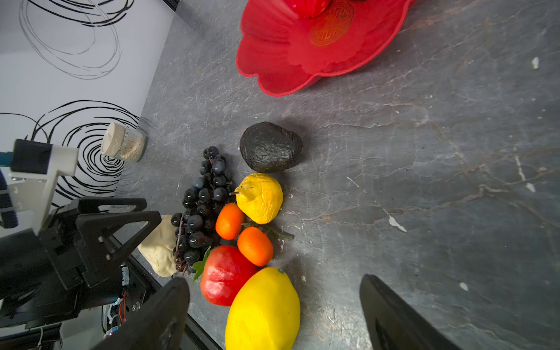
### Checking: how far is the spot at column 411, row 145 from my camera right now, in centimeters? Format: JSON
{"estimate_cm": 17.9}

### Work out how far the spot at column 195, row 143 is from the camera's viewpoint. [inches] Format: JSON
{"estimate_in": 15.3}

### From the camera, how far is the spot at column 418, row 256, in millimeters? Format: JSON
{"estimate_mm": 158}

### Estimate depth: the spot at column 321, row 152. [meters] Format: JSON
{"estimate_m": 0.228}

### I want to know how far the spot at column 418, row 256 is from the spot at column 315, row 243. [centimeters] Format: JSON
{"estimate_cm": 8.9}

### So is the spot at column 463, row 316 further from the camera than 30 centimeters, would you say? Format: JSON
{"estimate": false}

